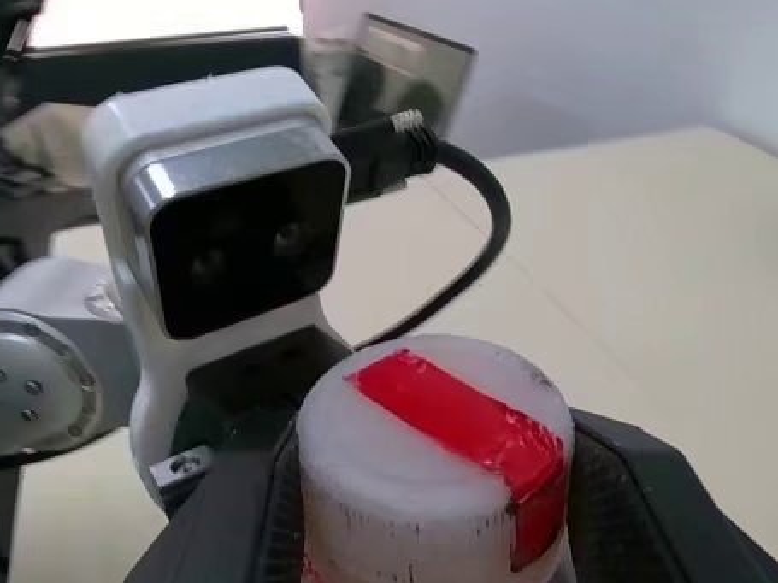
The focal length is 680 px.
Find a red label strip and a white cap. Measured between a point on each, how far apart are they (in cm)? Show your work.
Red label strip: at (465, 421), depth: about 8.8 cm
White cap: at (409, 520), depth: about 7.9 cm
Gap in the image plane: about 1.4 cm
Depth gap = 8.8 - 7.9 = 0.9 cm
Distance = sqrt(gap in the image plane^2 + depth gap^2) = sqrt(1.4^2 + 0.9^2) = 1.7 cm
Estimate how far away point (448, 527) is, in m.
0.079
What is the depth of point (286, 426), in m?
0.089
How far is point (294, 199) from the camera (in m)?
0.134
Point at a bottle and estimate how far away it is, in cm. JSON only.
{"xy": [435, 438], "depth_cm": 8.7}
